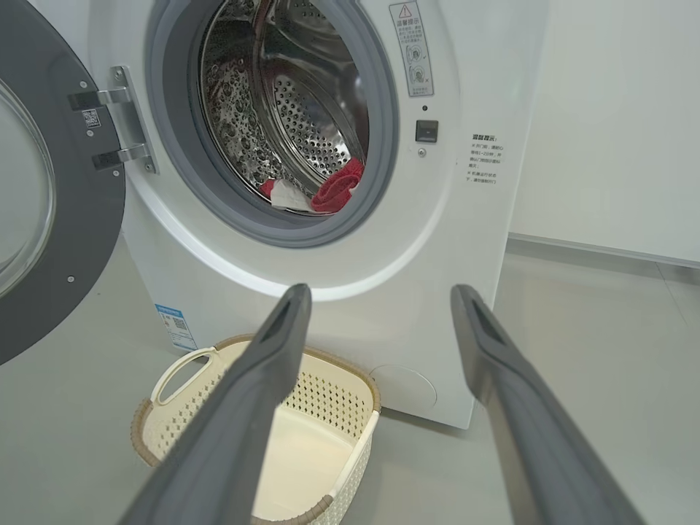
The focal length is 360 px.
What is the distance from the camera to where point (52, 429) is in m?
0.571

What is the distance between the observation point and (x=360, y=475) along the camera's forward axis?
17.56 inches

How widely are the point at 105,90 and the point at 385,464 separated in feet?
1.987

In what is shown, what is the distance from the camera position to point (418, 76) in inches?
12.26

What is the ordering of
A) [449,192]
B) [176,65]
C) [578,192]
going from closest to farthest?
[449,192] → [176,65] → [578,192]

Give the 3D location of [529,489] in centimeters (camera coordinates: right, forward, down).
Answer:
(2.7, 5.3, 3.5)

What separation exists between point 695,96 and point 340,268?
77.6 cm

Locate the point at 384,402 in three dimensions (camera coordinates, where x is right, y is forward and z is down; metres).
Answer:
(0.052, 0.544, 0.213)

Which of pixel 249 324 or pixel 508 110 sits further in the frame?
pixel 249 324

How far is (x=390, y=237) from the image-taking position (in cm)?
40.8

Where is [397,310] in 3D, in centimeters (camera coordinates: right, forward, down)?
(5.8, 43.9, 5.9)

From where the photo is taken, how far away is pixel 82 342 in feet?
2.456

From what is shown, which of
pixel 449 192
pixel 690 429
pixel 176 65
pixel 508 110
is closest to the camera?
pixel 508 110

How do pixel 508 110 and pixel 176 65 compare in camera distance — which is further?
pixel 176 65

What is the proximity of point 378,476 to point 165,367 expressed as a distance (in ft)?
1.436

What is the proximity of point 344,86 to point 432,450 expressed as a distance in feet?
2.115

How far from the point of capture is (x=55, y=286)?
0.411 meters

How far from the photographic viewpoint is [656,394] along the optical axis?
1.903 feet

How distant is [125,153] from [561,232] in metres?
0.927

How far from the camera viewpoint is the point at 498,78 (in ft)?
0.904

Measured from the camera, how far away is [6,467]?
0.518m

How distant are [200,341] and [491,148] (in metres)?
0.561

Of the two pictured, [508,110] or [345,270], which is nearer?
[508,110]
